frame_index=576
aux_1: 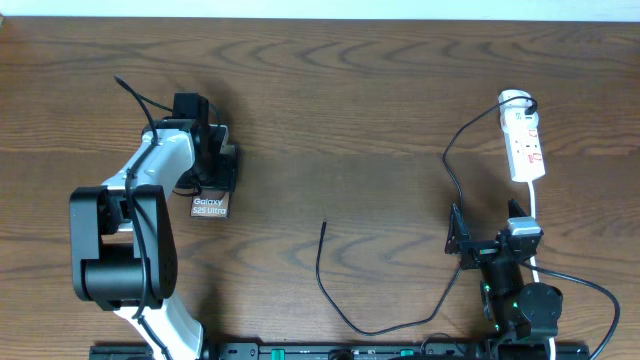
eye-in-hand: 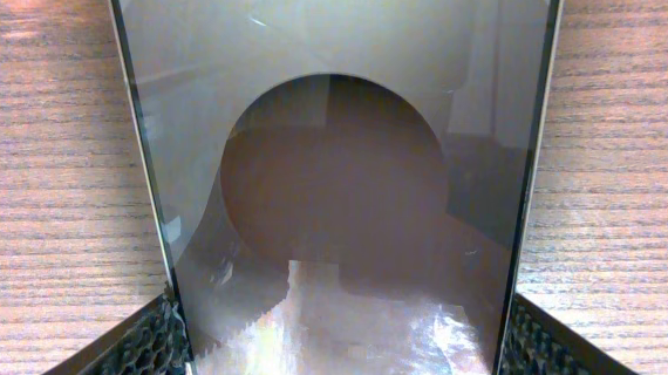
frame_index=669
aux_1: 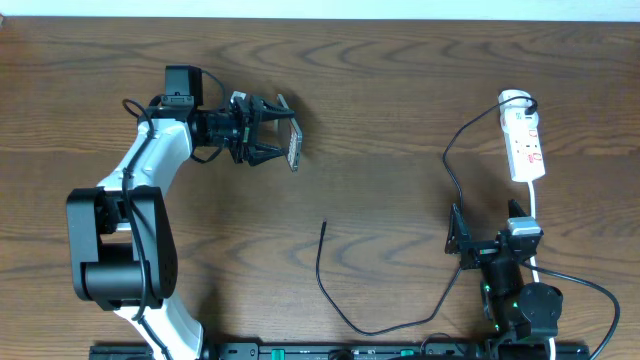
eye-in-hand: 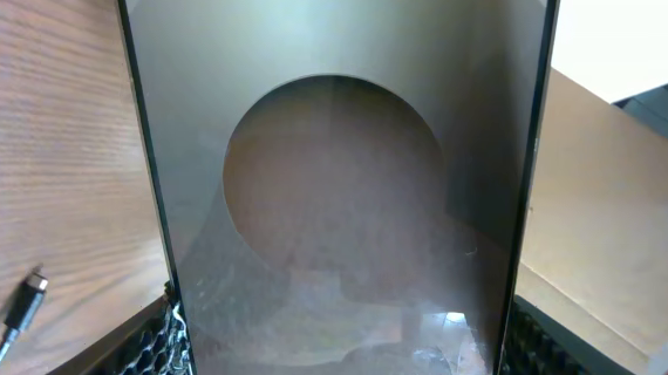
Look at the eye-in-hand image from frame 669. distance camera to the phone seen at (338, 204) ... 8.0 cm
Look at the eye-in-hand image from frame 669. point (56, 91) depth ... 15.2 cm
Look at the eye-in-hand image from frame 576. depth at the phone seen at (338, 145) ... 7.4 cm
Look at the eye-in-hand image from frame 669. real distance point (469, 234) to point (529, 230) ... 92.8 cm
